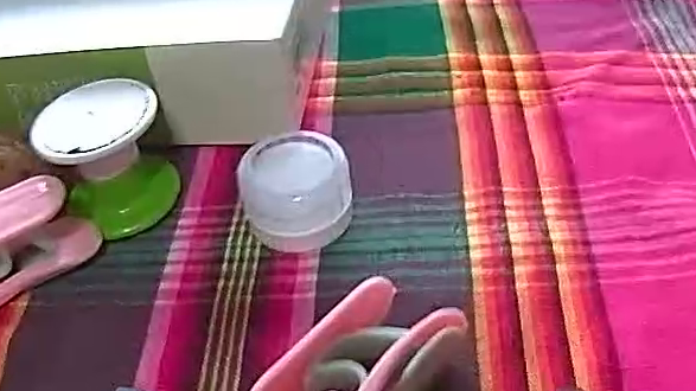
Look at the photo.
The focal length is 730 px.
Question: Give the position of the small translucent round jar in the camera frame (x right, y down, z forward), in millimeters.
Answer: (-11, -7, 173)

